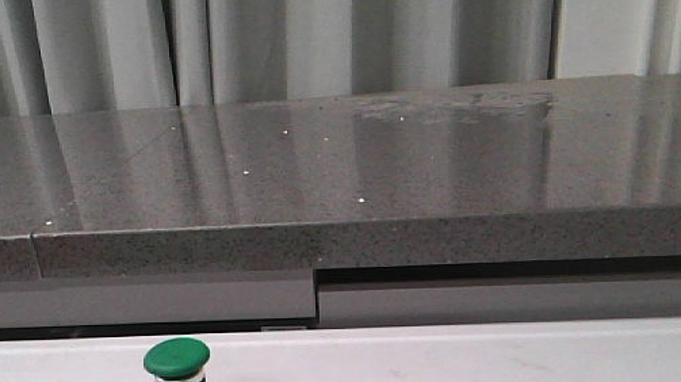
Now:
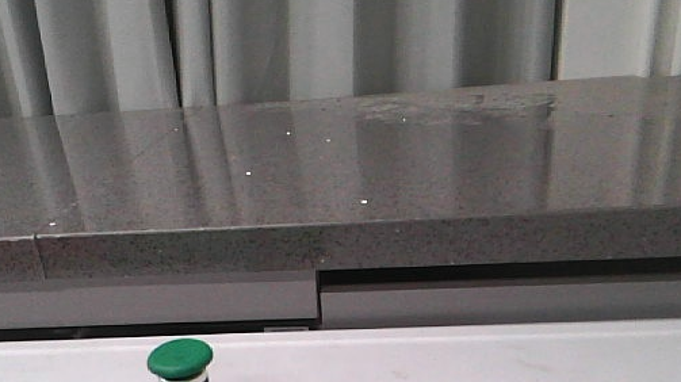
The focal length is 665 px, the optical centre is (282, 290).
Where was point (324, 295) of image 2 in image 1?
[321, 295]
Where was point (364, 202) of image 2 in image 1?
[362, 201]
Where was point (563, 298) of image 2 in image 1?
[561, 297]
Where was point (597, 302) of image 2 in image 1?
[595, 301]
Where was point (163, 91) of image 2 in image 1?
[160, 90]
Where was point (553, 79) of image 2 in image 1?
[550, 78]
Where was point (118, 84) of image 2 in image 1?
[115, 83]
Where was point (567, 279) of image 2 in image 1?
[565, 278]
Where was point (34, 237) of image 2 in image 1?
[30, 236]
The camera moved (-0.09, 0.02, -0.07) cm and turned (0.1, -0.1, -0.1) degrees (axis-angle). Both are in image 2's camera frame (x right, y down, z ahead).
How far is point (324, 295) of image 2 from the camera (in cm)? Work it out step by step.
Match in image 1: (321, 295)
Lens distortion: small
With the camera's turn undone = (321, 295) rotated by (-0.1, 0.1, 0.1) degrees = (322, 296)
Disparity in x = 322 - 324 = -2 px, too small to triangulate
Estimated depth ~ 55.7 cm
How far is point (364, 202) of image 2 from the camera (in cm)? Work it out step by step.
Match in image 1: (362, 201)
Lens distortion: small
With the camera's turn undone = (362, 201) rotated by (-0.1, 0.1, 0.1) degrees = (363, 202)
Disparity in x = 363 - 364 = -1 px, too small to triangulate
Estimated depth ~ 55.3 cm
